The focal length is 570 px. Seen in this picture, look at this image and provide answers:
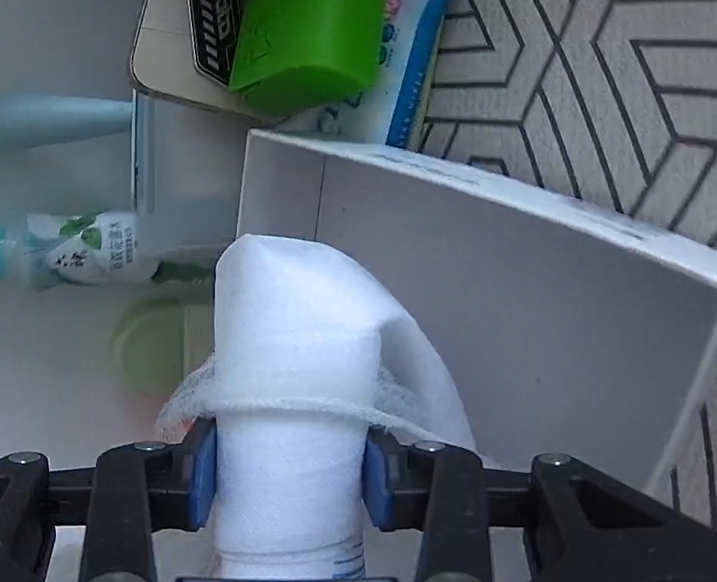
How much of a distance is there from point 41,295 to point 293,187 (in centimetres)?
17.4

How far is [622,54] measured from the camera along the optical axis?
0.431 ft

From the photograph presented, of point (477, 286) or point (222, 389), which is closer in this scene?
point (222, 389)

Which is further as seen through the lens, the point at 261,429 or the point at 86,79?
the point at 86,79

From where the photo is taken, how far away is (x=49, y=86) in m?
0.254

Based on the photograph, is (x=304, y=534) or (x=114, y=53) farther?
(x=114, y=53)

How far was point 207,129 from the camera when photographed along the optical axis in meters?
0.226

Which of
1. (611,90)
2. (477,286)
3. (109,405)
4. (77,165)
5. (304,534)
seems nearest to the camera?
(304,534)

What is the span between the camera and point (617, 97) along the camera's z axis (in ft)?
0.443

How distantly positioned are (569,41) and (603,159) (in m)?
0.036

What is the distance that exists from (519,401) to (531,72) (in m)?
0.096

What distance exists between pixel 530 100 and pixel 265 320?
0.338 ft

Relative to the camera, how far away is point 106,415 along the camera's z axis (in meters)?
0.325

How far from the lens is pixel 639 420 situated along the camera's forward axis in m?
0.135

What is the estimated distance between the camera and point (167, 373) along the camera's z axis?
325 mm

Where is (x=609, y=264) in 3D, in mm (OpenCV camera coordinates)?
(65, -7, 137)

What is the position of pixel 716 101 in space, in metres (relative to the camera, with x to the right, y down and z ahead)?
(0.087, -0.044, 0.112)

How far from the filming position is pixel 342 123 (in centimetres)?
20.1

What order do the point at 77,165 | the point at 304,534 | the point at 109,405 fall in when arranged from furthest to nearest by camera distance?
the point at 109,405 → the point at 77,165 → the point at 304,534

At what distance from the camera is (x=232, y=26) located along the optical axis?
7.90 inches

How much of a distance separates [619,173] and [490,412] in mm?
79

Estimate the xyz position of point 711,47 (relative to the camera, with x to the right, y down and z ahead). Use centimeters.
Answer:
(8.7, -5.7, 11.0)

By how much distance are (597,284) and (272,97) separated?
0.129 metres
